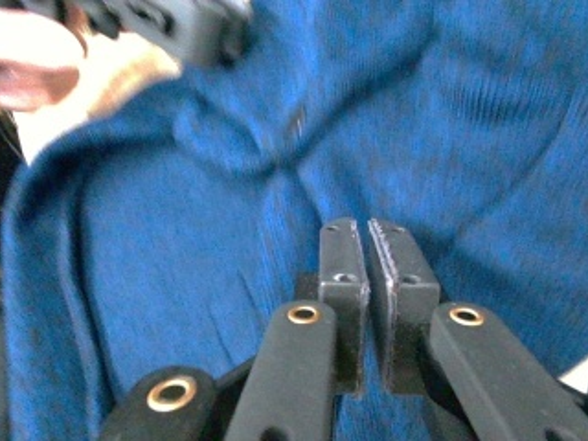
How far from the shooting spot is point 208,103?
18.9 centimetres

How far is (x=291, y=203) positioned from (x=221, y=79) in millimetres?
70

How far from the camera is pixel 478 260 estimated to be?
11.2cm

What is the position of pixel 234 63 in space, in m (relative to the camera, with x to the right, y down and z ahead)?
(-0.027, -0.072, 0.185)

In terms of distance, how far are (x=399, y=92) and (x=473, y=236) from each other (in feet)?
0.226

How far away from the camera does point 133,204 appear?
7.97 inches

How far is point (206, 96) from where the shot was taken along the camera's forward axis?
188mm

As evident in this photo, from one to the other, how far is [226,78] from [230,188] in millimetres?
51

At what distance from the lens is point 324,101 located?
0.528 feet

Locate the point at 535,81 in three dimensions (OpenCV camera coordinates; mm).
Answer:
(72, -41, 114)

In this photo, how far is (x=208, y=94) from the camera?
187mm

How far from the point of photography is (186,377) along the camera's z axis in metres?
0.061

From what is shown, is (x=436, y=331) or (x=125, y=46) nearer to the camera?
(x=436, y=331)

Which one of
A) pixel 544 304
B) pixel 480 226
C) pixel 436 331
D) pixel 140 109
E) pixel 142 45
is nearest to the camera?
pixel 436 331

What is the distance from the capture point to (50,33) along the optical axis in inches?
6.61

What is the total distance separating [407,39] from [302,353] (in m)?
0.135

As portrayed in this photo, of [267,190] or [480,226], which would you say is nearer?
[480,226]
